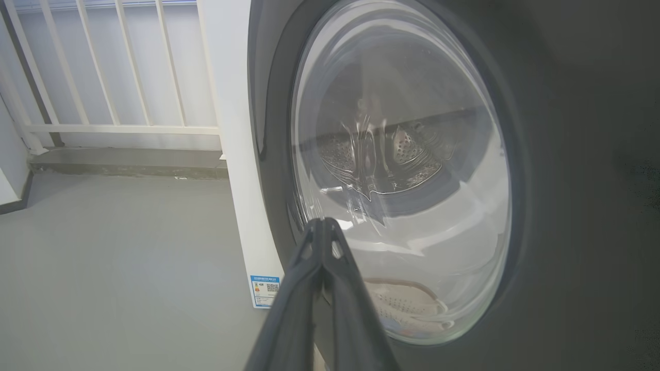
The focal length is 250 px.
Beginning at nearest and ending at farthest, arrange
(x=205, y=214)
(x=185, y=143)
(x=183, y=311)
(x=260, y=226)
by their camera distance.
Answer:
(x=260, y=226) → (x=183, y=311) → (x=205, y=214) → (x=185, y=143)

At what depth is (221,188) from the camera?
46.14 inches

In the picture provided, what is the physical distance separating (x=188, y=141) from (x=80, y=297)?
792 millimetres

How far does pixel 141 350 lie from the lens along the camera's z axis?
0.52 metres

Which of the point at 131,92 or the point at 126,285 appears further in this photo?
the point at 131,92

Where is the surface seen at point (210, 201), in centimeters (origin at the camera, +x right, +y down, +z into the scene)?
(-49.8, 8.8, 106.5)

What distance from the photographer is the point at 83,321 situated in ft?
1.86

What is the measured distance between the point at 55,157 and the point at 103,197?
1.335 ft

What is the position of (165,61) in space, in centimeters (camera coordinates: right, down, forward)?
(-67.8, -49.6, 103.9)

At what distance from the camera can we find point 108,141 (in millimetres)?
1239

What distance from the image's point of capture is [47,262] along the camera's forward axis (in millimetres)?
720

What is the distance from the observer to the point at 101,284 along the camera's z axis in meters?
0.67

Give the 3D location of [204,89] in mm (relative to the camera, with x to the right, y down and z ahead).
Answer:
(-540, -392, 1096)

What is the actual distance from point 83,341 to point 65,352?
0.03m

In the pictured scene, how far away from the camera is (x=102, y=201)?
103.2cm

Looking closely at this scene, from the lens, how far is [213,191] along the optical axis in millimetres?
1151

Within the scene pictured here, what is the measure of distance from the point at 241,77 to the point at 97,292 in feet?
2.29

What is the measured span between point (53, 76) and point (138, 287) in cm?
107.4

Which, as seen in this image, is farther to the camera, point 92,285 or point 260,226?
point 92,285

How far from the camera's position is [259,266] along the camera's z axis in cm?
54.0

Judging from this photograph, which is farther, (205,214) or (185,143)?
(185,143)

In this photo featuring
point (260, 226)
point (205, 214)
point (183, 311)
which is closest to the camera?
point (260, 226)

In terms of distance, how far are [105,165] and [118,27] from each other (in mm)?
600
